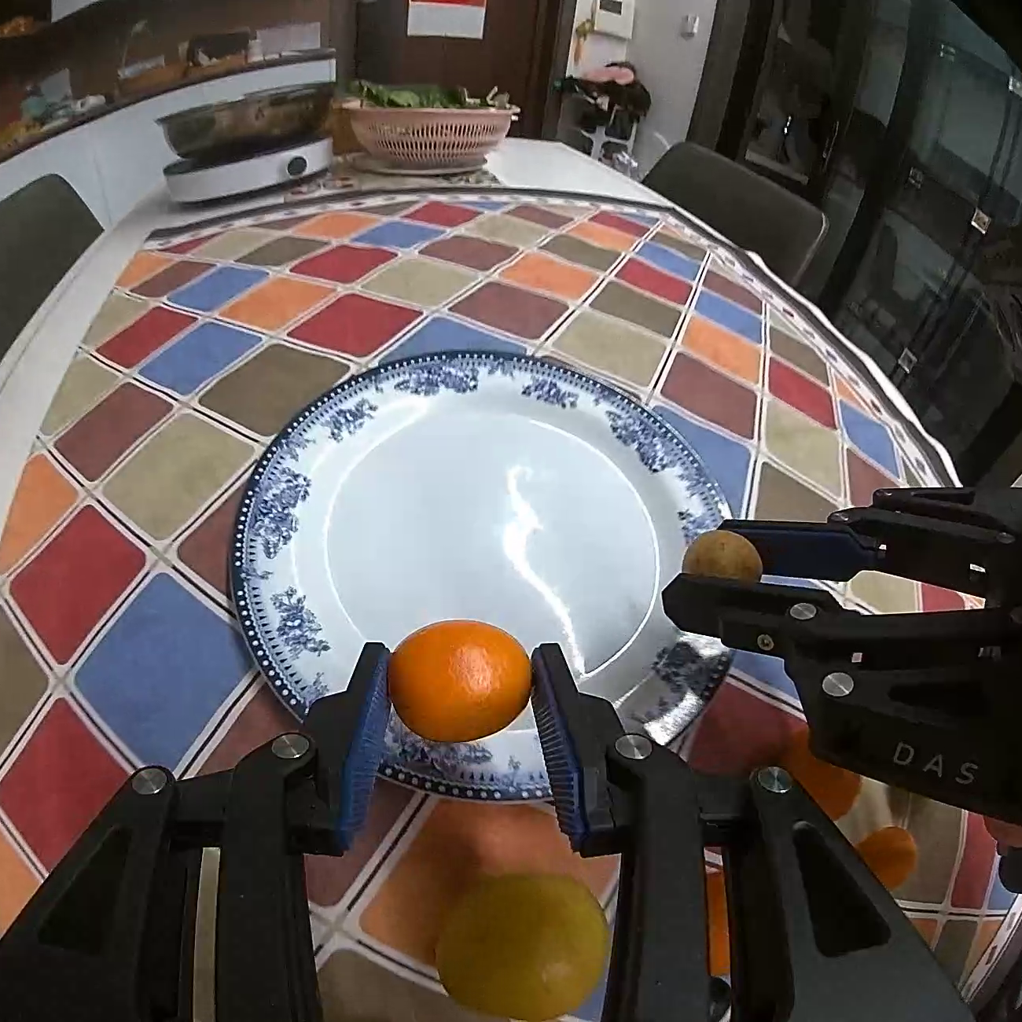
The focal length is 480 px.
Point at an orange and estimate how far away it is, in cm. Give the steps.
Position in the image: (459, 679)
Opposite edges: (388, 681), (530, 681)
Apparent size = 530 - 388 = 142 px
Real size ≈ 3.2 cm
Distance from the camera = focal length * real size / apparent size = 480 * 3.2 / 142 = 10.8 cm
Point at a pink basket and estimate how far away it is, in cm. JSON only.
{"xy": [398, 136], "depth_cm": 45.2}
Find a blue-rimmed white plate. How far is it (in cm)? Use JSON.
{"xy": [507, 491], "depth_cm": 21.5}
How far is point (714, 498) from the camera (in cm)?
20.8
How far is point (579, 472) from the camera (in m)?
0.224
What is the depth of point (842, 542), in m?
0.113
